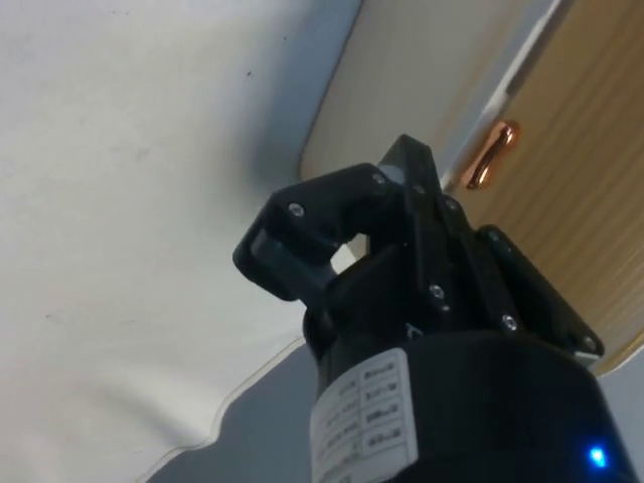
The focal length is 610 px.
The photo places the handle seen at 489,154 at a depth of 33.6 cm.
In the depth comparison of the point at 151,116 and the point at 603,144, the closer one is the point at 603,144.
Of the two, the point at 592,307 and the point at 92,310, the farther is the point at 92,310.
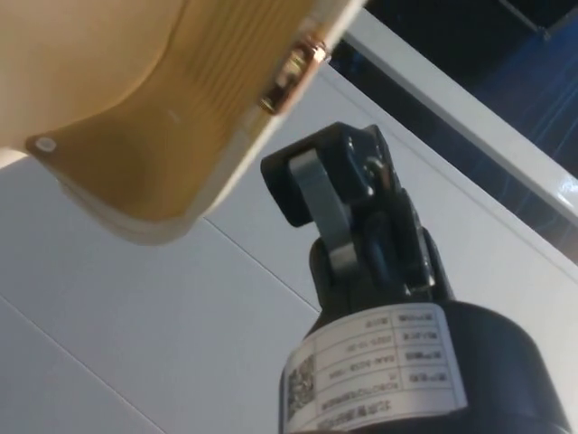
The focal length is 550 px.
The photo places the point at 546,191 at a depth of 186.1 cm.
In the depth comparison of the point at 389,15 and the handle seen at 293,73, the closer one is the handle seen at 293,73.
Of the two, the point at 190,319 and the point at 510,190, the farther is the point at 510,190.
